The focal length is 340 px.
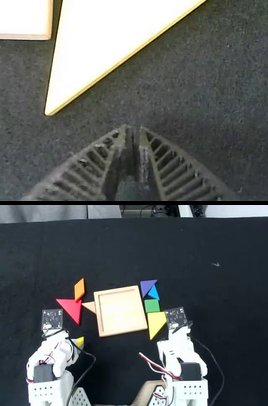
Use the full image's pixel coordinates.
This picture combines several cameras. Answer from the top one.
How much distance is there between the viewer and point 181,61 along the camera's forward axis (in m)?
0.140

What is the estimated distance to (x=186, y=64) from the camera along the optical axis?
140 millimetres

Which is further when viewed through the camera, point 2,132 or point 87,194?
point 2,132

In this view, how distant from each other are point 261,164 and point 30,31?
10.6cm

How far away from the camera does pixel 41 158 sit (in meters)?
0.136

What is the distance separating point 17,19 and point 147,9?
0.163ft

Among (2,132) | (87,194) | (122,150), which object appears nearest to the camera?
(87,194)

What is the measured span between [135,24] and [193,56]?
0.027m

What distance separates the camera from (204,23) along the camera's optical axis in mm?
141

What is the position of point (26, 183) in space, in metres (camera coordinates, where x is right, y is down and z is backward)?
(-0.041, 0.032, -0.137)

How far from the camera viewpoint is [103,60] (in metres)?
0.133

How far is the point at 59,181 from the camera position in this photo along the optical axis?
0.098 metres

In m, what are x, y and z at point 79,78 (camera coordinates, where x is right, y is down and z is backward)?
(-0.021, -0.009, -0.132)

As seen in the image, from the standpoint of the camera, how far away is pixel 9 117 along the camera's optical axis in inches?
5.40

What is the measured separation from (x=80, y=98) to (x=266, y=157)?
0.259 feet

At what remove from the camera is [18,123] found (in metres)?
0.137

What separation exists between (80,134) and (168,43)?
0.167 ft

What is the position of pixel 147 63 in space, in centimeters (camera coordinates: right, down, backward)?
(0.5, -1.5, -14.0)

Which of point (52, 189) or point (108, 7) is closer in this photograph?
point (52, 189)

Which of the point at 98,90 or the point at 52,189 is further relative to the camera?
the point at 98,90

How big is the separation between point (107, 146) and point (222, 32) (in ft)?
0.221

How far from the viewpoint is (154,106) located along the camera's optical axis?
0.139 metres

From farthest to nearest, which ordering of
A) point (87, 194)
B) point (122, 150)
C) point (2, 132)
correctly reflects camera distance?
1. point (2, 132)
2. point (122, 150)
3. point (87, 194)
